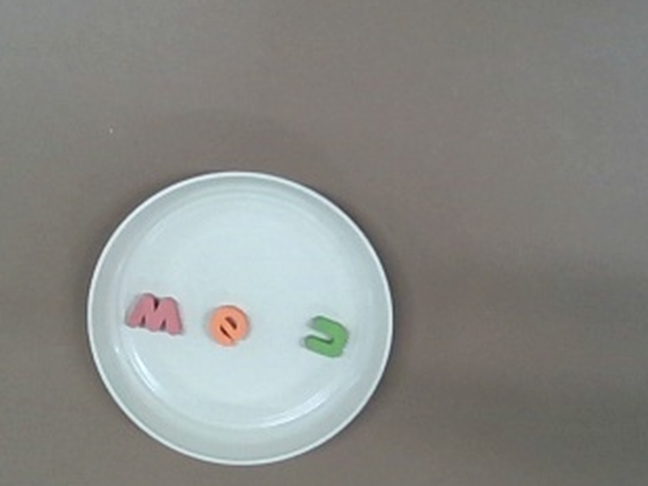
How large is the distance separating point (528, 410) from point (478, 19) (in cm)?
26.5

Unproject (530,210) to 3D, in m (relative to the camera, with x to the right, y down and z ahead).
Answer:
(0.135, -0.021, 0.535)

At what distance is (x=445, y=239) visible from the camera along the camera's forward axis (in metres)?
0.538

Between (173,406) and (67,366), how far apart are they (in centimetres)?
8.0

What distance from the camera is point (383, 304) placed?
52.7 cm

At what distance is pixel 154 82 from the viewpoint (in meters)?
0.516

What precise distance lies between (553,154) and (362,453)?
0.242 metres

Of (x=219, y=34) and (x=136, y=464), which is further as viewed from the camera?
(x=136, y=464)

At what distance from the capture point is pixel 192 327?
544mm

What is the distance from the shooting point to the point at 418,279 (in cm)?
54.3

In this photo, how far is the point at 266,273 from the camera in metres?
0.536

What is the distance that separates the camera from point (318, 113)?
20.52 inches

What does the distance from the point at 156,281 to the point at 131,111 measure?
0.373 ft

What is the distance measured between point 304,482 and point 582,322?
0.731 feet

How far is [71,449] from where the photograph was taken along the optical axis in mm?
566

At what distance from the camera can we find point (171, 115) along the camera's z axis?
1.708 feet

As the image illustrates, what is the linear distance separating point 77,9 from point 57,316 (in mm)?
206

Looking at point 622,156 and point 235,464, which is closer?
point 622,156

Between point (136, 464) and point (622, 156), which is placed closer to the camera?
point (622, 156)

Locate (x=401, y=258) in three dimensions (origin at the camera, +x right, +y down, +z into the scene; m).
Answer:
(0.051, 0.010, 0.540)

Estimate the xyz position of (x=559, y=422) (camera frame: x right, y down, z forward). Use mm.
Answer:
(163, 125, 564)
